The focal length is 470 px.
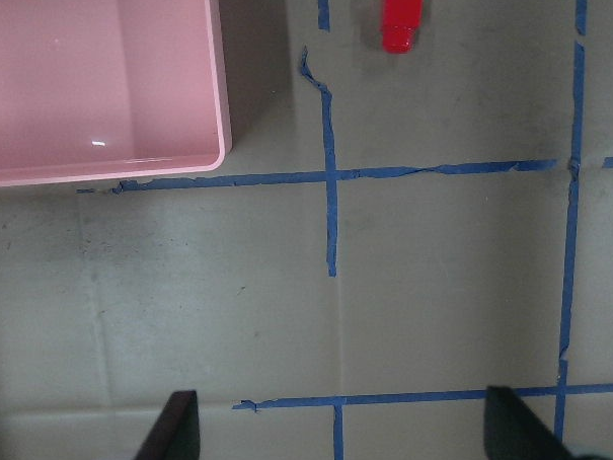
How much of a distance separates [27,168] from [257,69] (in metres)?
0.24

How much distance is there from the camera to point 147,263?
18.73 inches

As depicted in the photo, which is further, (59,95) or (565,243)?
(565,243)

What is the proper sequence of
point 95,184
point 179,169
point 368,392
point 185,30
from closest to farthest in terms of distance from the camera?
point 179,169
point 185,30
point 95,184
point 368,392

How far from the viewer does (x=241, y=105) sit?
447 millimetres

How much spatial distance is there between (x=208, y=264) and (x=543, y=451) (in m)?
0.40

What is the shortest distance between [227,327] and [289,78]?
0.26 m

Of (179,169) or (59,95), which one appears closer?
(179,169)

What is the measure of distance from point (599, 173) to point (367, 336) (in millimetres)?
280

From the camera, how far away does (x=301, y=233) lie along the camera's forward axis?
1.544 feet

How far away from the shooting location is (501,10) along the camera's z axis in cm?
43.3

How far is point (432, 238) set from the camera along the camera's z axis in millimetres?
472

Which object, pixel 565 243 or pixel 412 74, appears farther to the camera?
pixel 565 243

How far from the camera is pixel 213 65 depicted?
345 mm

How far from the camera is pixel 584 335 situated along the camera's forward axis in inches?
19.34

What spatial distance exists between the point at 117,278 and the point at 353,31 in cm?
33.4

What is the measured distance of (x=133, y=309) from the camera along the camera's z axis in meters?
0.48

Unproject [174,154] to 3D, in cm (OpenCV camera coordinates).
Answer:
(-12.7, -7.3, 45.3)

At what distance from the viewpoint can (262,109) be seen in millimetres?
448

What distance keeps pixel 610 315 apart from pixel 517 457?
44.8cm

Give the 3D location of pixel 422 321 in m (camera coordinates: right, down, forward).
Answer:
(0.119, 0.095, 0.488)

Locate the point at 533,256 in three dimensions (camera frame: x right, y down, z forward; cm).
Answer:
(22.9, 2.7, 47.6)

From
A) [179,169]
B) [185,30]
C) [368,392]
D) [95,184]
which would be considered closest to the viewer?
[179,169]
